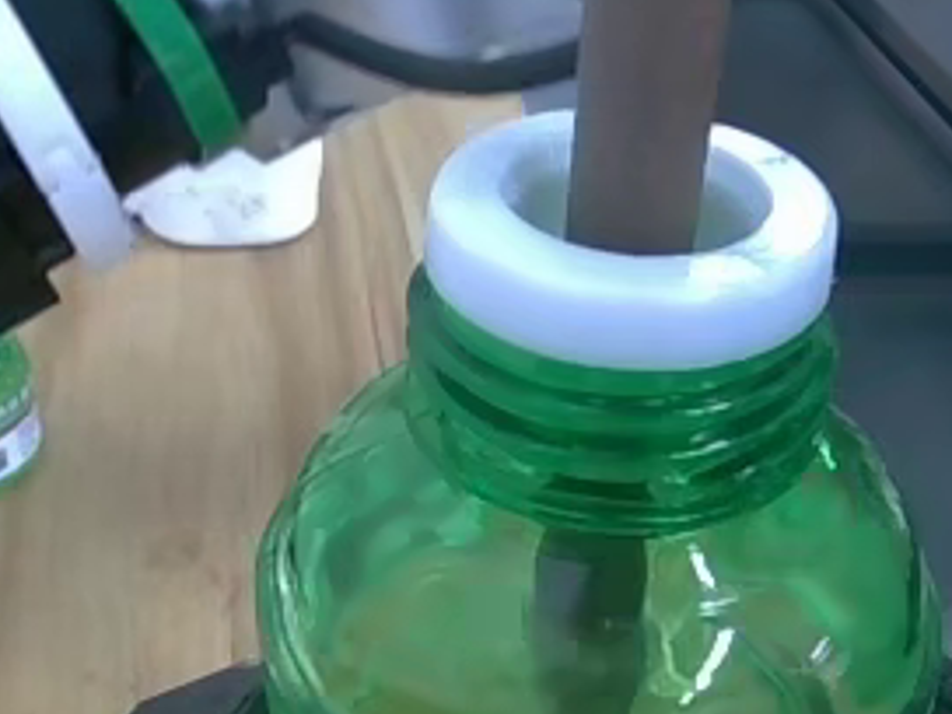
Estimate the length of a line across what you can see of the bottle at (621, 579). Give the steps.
True span: about 4.0 cm
Edge pixels: (260, 618), (914, 549)
Apparent span = sqrt((914 - 260)^2 + (618 - 549)^2) = 658 px
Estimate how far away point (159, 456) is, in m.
0.328
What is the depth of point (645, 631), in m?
0.076
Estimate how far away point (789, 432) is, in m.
0.074
